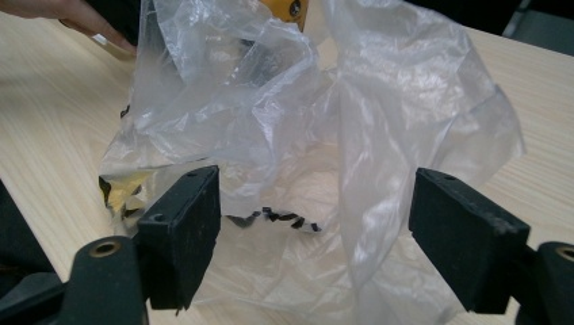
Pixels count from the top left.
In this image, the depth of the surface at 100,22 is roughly 0.24 meters.
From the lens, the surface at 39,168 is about 0.25 meters away.
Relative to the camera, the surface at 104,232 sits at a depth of 0.21 meters.
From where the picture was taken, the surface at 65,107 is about 0.31 meters away.
